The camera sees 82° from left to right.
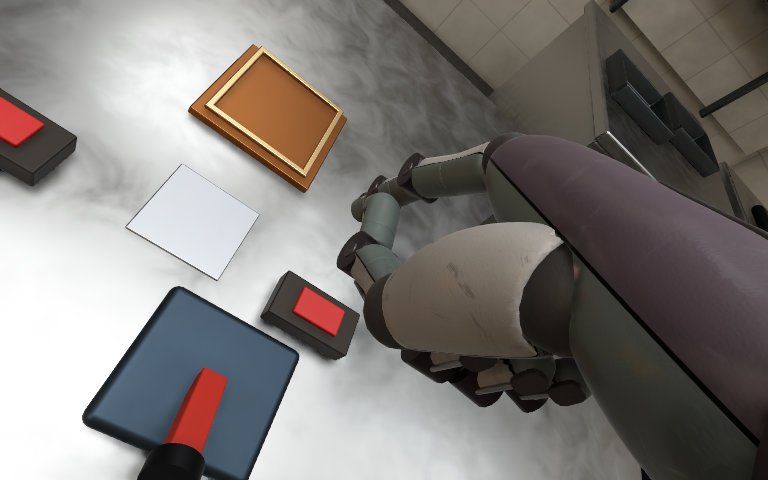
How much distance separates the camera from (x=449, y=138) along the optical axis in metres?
0.754

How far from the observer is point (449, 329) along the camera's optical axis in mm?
96

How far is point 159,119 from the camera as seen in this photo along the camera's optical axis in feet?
1.460

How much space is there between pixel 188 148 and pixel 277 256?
14.2cm

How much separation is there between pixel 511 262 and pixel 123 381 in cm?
33.2

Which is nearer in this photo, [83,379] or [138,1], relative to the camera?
[83,379]

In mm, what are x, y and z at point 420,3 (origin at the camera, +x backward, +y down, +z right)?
(-2753, -1479, 228)

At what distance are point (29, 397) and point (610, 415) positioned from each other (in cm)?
36.9

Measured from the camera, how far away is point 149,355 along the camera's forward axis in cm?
33.6

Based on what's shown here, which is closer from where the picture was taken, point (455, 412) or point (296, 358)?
point (296, 358)

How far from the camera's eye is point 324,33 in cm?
67.0

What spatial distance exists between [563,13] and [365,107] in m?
2.491

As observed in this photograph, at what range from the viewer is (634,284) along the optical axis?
0.215ft

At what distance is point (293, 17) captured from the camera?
25.26 inches

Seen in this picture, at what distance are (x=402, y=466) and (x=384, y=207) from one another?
36.0 cm

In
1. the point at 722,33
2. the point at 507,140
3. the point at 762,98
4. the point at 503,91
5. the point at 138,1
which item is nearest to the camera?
the point at 507,140

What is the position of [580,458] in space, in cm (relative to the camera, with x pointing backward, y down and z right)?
(-60.6, 30.1, 27.1)

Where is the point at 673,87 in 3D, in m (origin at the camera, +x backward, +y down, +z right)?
(-2.729, -0.945, 1.794)

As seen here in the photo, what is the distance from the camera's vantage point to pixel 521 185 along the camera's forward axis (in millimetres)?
101

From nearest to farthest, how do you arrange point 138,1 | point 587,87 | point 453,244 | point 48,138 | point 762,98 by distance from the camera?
point 453,244 → point 48,138 → point 138,1 → point 587,87 → point 762,98

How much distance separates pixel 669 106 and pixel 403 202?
1.950 m

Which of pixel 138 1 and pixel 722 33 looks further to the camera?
pixel 722 33

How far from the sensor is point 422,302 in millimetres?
101
